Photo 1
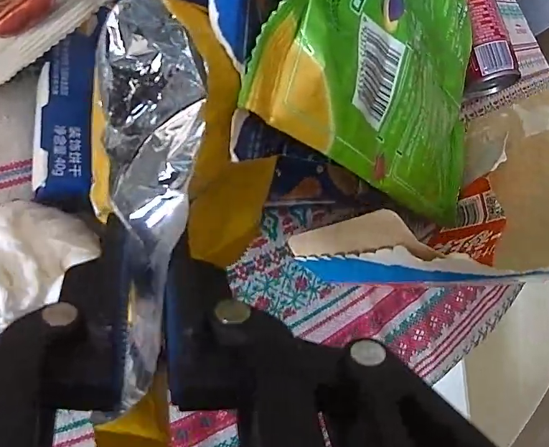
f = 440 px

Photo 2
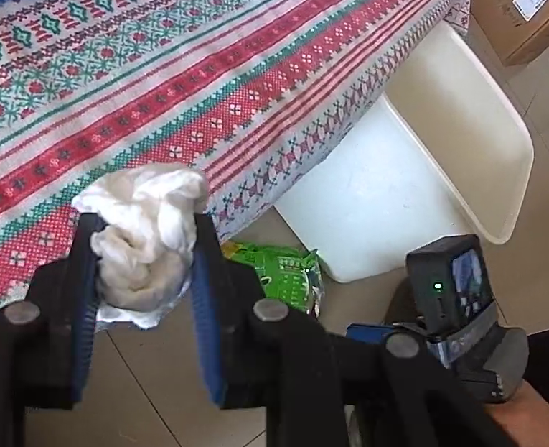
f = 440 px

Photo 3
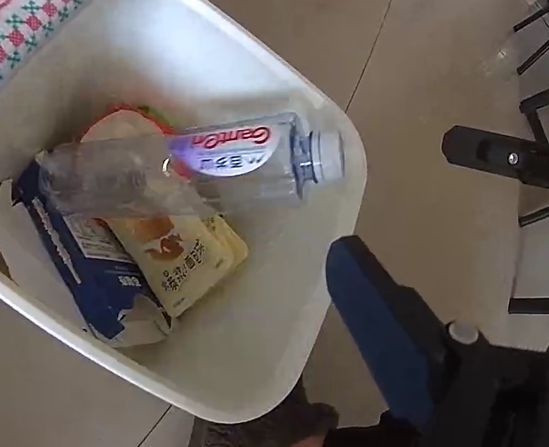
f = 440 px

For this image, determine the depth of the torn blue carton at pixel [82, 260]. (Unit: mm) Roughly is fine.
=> 319
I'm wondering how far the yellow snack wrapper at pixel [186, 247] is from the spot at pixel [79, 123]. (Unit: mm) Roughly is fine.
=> 149
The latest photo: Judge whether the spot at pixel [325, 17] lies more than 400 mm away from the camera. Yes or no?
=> Yes.
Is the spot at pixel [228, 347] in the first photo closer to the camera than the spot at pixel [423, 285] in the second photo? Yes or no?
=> Yes.
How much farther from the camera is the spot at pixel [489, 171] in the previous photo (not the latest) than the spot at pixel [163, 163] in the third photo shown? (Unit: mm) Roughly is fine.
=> 249
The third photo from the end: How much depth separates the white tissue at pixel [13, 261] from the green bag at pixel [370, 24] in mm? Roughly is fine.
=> 27
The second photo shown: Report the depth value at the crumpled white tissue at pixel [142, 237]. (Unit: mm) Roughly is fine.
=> 112
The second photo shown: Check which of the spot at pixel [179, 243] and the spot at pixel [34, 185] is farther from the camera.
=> spot at pixel [34, 185]
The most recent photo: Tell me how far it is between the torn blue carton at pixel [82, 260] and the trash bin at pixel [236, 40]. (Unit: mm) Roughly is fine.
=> 201
